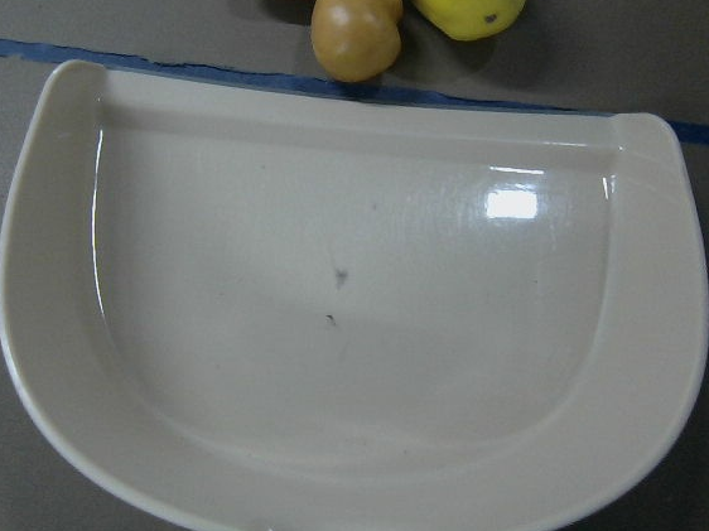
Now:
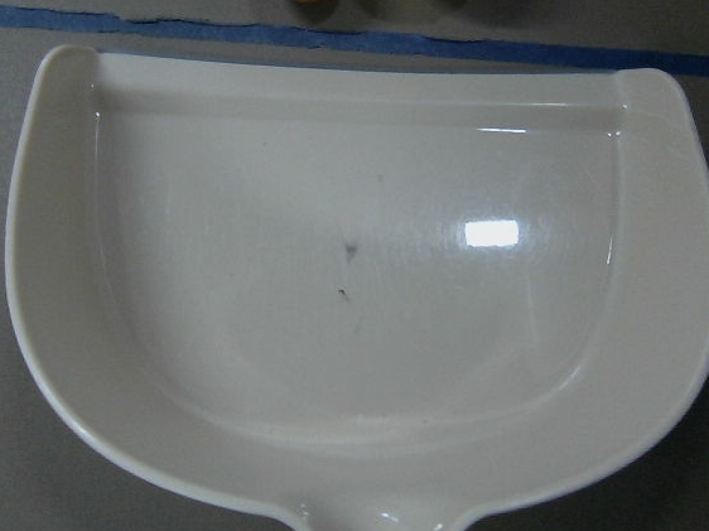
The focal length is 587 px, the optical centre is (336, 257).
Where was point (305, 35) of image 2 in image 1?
[327, 87]
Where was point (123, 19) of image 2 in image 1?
[151, 61]
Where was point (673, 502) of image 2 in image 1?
out of view
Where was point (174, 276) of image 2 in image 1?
[176, 306]
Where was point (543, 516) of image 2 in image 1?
out of view
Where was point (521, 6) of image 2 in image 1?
[536, 73]
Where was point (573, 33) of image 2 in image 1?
[586, 99]
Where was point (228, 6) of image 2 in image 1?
[255, 57]
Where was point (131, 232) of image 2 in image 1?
[137, 259]
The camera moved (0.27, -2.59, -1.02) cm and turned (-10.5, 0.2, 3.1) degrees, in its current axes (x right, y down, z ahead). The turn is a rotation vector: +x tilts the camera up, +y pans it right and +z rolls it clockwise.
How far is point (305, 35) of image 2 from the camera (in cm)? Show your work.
Match in image 1: (327, 87)
Lens distortion: small
Without the rotation = (327, 87) rotated by (10.5, -0.2, -3.1) degrees = (311, -37)
Shift in y = -37 - 35 = -72 px
Pixels from centre = -37 - 257 = -294 px
Depth = (focal length × move down - pixels from centre × move ahead) / shift = (587 × (-2.59) - (-294) × (-1.02)) / (-72) = (-1520.33 - 299.88) / (-72) = -1820.21 / (-72) = 25.3 cm
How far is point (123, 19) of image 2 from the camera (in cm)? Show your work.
Match in image 1: (151, 61)
Lens distortion: small
Without the rotation = (151, 61) rotated by (10.5, -0.2, -3.1) degrees = (119, -56)
Shift in y = -56 - 19 = -75 px
Pixels from centre = -56 - 257 = -313 px
Depth = (focal length × move down - pixels from centre × move ahead) / shift = (587 × (-2.59) - (-313) × (-1.02)) / (-75) = (-1520.33 - 319.26) / (-75) = -1839.59 / (-75) = 24.5 cm
